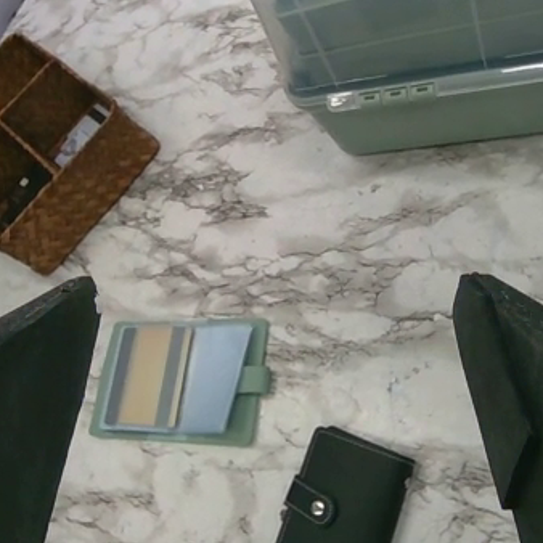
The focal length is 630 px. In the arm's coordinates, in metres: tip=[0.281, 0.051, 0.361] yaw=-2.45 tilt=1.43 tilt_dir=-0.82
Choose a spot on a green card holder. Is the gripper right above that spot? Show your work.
Green card holder: pixel (254, 383)
Going straight down, the gripper lands at: (480, 483)
Gap right in the image ~ -0.167 m
Gap up in the image ~ 0.084 m
Image right, in the arm's axes = (cos(yaw), sin(yaw)) = (cos(-2.45), sin(-2.45)) = (-0.770, -0.638)
Image up, in the arm's axes = (-sin(yaw), cos(yaw)) = (0.638, -0.770)
Move = gap right * image right + gap up * image up = -0.167 * (-0.770, -0.638) + 0.084 * (0.638, -0.770) = (0.182, 0.042) m
Goal = tip + move = (0.281, 0.051) + (0.182, 0.042) = (0.463, 0.093) m
Distance to move = sqrt(0.182**2 + 0.042**2) = 0.187 m
Lined up (within 0.02 m)? 0.187 >= 0.02, so no
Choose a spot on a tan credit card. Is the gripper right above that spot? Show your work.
Tan credit card: pixel (150, 367)
Going straight down, the gripper lands at: (480, 483)
Gap right in the image ~ -0.267 m
Gap up in the image ~ 0.107 m
Image right, in the arm's axes = (cos(yaw), sin(yaw)) = (cos(-2.45), sin(-2.45)) = (-0.770, -0.638)
Image up, in the arm's axes = (-sin(yaw), cos(yaw)) = (0.638, -0.770)
Move = gap right * image right + gap up * image up = -0.267 * (-0.770, -0.638) + 0.107 * (0.638, -0.770) = (0.274, 0.088) m
Goal = tip + move = (0.281, 0.051) + (0.274, 0.088) = (0.555, 0.139) m
Distance to move = sqrt(0.274**2 + 0.088**2) = 0.288 m
Lined up (within 0.02 m)? 0.288 >= 0.02, so no
